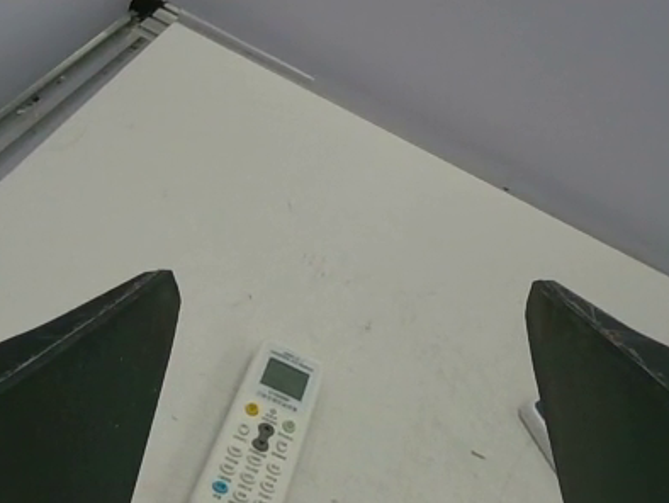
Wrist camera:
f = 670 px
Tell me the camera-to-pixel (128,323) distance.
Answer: Roughly 12.7 centimetres from the viewpoint.
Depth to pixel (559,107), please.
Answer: Approximately 69.4 centimetres.
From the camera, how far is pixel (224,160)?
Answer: The camera is 58.6 centimetres from pixel (224,160).
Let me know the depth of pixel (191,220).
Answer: Depth: 52.5 centimetres.
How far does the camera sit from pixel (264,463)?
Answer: Close to 40.6 centimetres.
